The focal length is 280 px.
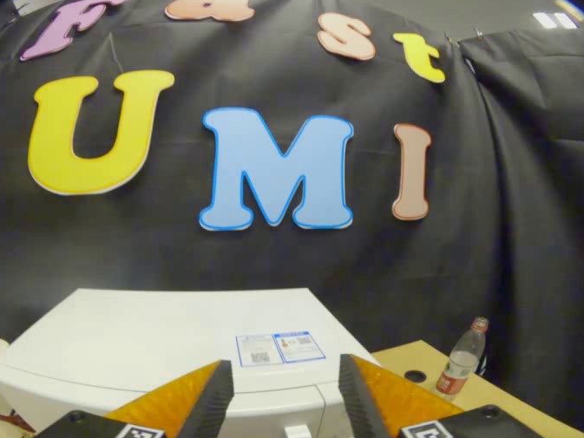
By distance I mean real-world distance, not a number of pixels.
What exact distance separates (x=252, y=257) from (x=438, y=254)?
575mm

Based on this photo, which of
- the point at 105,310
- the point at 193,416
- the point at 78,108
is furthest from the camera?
the point at 78,108

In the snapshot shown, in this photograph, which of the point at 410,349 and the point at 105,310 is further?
the point at 410,349

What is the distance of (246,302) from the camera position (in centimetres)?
43.3

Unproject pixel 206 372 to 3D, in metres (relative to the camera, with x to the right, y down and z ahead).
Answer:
(-0.041, 0.082, 0.108)

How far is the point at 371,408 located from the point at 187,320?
336 millimetres

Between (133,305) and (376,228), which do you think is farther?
(376,228)

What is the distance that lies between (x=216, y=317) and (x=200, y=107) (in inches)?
19.63

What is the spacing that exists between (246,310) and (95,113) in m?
0.610

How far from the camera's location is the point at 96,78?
47.7cm

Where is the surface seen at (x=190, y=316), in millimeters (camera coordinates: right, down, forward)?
(-149, 159, 362)

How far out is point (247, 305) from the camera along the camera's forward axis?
1.371 ft

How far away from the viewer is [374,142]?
676mm

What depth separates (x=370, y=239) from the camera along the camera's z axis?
0.698 m

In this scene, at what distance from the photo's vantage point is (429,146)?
73.8 cm

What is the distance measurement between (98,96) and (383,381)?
76.7 centimetres

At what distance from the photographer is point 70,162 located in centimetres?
48.4

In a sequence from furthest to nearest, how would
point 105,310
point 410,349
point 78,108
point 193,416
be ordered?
1. point 410,349
2. point 78,108
3. point 105,310
4. point 193,416

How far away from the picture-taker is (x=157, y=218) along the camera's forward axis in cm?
55.6

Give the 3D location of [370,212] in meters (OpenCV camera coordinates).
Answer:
(0.199, -0.022, 0.689)

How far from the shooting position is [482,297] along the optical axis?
34.45 inches

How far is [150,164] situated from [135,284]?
1.025ft

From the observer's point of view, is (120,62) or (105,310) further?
(120,62)
